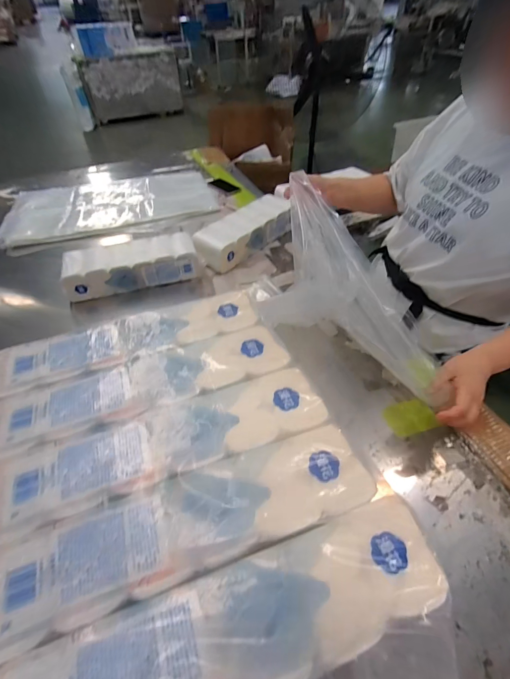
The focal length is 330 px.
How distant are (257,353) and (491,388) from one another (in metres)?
1.696

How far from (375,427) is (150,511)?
48.4 cm

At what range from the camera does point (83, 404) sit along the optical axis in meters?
0.419

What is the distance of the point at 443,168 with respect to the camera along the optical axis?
26.52 inches

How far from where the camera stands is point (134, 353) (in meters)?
0.474

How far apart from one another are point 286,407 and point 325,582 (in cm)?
18.1

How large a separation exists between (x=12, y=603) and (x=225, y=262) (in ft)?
2.881

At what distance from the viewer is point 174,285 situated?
101.0cm

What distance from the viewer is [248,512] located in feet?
1.082

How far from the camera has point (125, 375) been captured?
0.450 meters

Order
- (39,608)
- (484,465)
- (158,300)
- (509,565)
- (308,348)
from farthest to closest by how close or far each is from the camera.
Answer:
(158,300)
(308,348)
(484,465)
(509,565)
(39,608)

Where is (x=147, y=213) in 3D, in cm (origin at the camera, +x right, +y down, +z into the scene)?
(-40.8, -47.5, 124.7)

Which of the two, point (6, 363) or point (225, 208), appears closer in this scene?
point (6, 363)

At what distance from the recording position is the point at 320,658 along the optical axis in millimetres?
256

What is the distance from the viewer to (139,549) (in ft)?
1.014

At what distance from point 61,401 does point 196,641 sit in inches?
11.93

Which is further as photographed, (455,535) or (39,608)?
(455,535)

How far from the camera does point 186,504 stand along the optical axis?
33.2 cm

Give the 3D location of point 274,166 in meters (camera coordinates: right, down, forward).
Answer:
(0.105, -0.928, 1.773)

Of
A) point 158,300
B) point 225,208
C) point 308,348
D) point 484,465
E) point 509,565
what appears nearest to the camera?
point 509,565

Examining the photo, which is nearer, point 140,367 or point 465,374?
point 140,367

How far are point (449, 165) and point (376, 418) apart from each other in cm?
53.3

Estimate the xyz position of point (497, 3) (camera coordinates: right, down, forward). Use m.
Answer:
(0.351, -0.486, 0.478)
